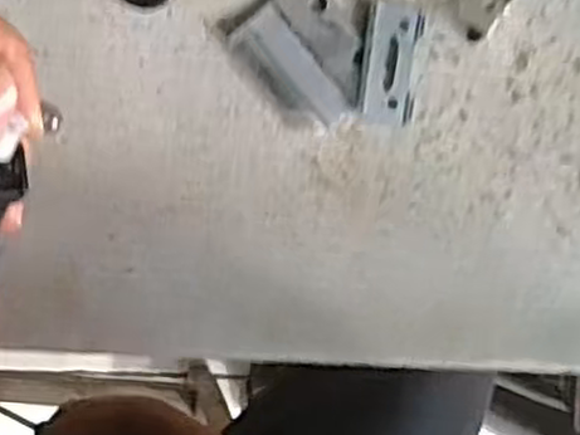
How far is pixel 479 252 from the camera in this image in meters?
0.348

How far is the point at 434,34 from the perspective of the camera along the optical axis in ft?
1.100

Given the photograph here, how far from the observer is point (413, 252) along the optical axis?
0.343 m

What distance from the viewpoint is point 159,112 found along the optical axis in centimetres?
31.6

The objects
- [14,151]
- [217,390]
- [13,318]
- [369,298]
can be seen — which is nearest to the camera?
[14,151]

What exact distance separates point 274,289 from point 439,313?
0.062 metres

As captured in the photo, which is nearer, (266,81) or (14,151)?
(14,151)

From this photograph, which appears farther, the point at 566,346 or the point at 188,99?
the point at 566,346

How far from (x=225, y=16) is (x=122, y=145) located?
0.056 m

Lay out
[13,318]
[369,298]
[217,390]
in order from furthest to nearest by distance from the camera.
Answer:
1. [217,390]
2. [369,298]
3. [13,318]

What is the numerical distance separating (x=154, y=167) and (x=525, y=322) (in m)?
0.148

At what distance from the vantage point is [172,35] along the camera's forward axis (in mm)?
315

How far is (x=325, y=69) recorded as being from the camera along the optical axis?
0.324 meters

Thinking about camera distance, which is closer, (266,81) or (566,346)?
(266,81)

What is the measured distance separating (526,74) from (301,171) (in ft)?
0.284

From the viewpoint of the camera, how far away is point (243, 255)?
12.83 inches

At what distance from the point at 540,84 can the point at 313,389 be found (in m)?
0.390

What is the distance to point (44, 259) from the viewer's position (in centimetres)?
30.9

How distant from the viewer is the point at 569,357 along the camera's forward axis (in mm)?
353

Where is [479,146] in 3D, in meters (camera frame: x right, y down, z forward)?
(0.065, -0.024, 0.343)

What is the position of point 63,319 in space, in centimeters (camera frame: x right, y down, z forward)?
(-7.9, 3.6, 31.2)

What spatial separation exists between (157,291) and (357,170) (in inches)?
3.24

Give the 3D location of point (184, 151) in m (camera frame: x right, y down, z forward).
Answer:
(-0.037, -0.023, 0.319)
